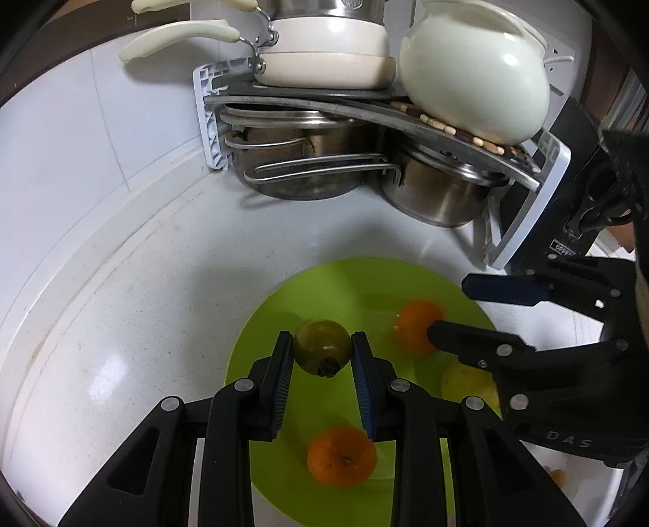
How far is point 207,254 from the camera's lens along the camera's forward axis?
237 mm

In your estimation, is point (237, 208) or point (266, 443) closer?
point (266, 443)

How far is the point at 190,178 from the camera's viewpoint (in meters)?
0.30

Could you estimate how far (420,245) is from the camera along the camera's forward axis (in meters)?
0.26

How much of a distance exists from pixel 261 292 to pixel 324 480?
0.16 m

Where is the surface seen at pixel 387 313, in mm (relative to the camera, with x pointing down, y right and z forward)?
(32, 54, 200)

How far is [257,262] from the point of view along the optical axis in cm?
23.4

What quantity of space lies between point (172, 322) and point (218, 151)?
246 millimetres

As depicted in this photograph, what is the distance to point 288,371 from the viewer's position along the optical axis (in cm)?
9.8

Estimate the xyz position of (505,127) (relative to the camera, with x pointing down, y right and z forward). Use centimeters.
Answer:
(-12.2, 15.2, 13.7)

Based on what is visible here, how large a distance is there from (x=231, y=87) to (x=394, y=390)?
1.085 ft

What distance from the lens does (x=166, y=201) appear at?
0.921 ft

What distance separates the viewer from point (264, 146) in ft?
0.67

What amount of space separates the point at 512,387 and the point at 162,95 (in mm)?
401

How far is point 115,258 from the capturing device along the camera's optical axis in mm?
225

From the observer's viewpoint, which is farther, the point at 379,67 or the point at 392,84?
the point at 392,84

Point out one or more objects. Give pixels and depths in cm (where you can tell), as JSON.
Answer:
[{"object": "yellow fruit", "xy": [467, 385], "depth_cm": 12.5}, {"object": "cream saucepan", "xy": [321, 53]}, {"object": "corner rack", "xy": [365, 101], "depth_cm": 19.6}, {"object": "lime green plate", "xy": [280, 320], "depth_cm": 18.0}, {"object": "large orange", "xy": [416, 326], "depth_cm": 15.8}, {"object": "white ceramic pot", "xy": [475, 69]}]

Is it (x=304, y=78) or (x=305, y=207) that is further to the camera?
(x=305, y=207)
